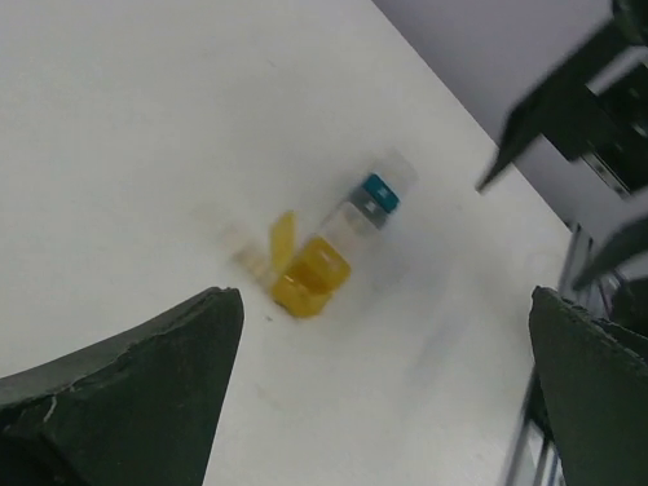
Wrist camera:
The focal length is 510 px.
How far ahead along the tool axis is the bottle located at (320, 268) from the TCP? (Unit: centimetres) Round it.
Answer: Roughly 15 centimetres ahead of the tips.
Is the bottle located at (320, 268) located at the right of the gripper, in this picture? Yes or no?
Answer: No
